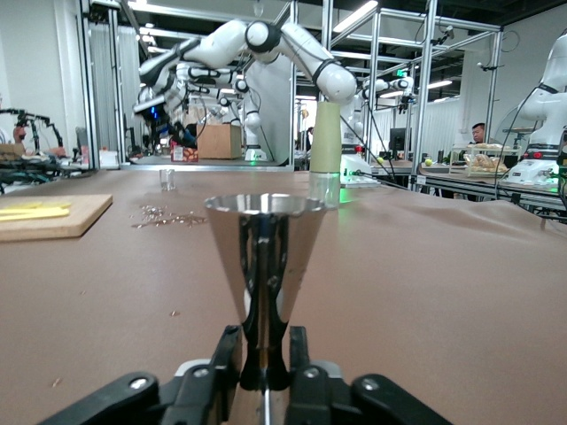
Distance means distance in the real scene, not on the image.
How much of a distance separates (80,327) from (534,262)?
0.500 meters

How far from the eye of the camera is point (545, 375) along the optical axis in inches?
8.29

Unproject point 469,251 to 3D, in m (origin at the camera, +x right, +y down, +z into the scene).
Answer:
(0.253, 0.049, 0.473)

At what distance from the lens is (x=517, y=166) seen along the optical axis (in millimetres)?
1542

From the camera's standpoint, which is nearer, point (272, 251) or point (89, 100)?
point (272, 251)

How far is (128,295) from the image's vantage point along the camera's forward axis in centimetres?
31.0

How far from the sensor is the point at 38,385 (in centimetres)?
19.2

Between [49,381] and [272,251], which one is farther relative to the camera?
[49,381]

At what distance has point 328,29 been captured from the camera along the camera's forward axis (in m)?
1.833

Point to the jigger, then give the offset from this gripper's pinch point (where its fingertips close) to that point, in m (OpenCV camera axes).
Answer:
[265, 266], offset (0.003, -0.045, -0.048)

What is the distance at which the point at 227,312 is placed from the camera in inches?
11.18

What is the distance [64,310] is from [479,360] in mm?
315

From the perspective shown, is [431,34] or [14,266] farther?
[431,34]

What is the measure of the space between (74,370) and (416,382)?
0.205 meters

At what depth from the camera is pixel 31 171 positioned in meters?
1.304

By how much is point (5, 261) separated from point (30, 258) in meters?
0.023

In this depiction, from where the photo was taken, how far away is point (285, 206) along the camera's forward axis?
150 mm

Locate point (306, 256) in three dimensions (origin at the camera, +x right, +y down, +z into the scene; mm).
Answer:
(7, 14, 125)
